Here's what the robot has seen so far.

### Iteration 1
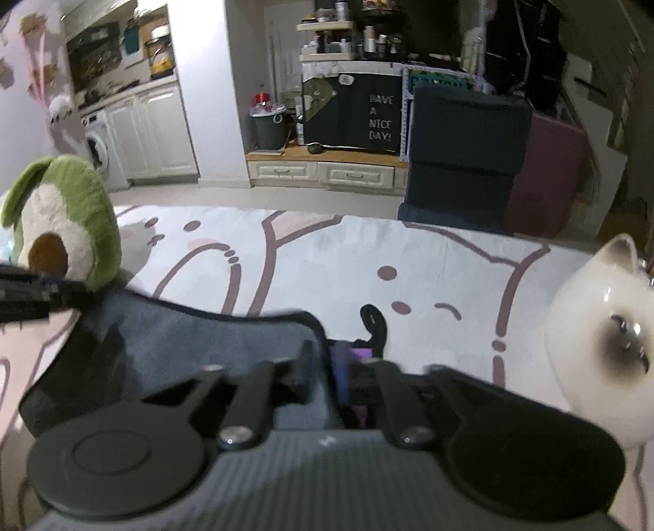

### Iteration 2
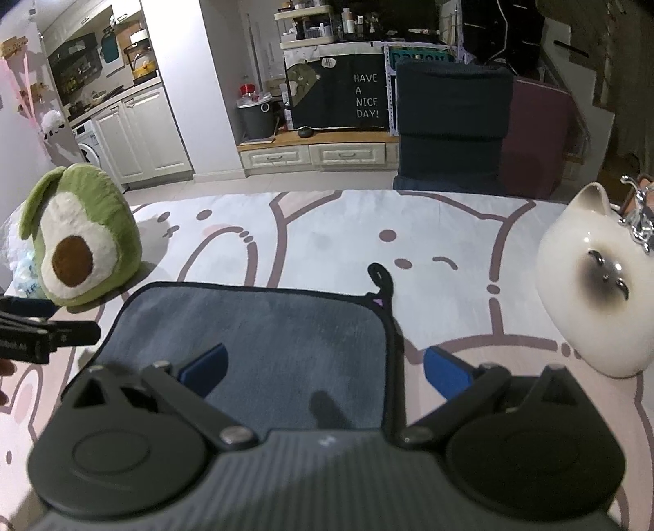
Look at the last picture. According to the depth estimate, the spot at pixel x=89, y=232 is 0.28 m from the camera.
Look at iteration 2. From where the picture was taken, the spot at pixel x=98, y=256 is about 0.29 m away.
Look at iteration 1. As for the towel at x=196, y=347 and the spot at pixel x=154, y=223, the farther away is the spot at pixel x=154, y=223.
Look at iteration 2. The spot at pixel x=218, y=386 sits 0.22 m from the camera.
